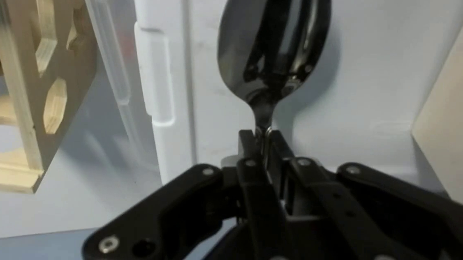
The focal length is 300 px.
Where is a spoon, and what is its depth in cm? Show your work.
Position in the image: (276, 14)
Edges: (218, 36), (314, 67)
Span in pixels = √((314 - 218)² + (67 - 36)²) = 101 px
True span ≈ 5.0 cm
Depth = focal length · true span / span in pixels = 300 · 5.0 / 101 = 14.9 cm
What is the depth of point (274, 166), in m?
0.150
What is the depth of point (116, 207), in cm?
45.5
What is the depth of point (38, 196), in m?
0.435
